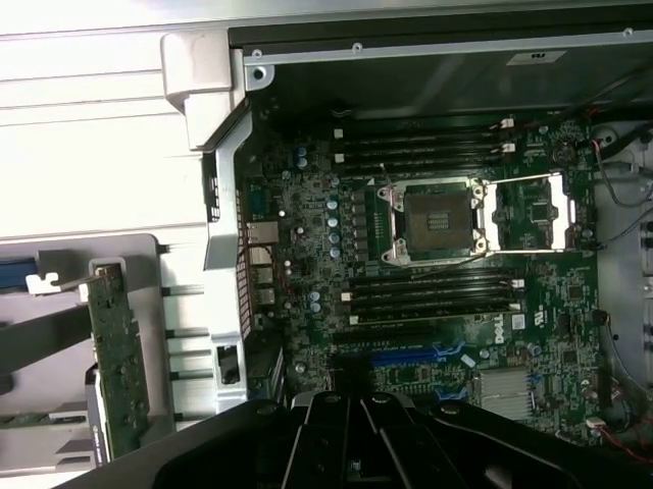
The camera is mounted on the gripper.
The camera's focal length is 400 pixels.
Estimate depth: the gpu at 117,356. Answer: 308 millimeters
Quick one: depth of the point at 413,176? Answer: 347 millimeters
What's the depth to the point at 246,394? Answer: 203 millimeters
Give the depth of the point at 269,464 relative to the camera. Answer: 97 millimeters
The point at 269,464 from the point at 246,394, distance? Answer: 111 millimeters
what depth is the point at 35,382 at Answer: 363 millimeters
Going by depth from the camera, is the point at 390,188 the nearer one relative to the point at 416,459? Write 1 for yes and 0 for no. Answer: 0
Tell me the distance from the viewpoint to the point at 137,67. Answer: 357 millimeters
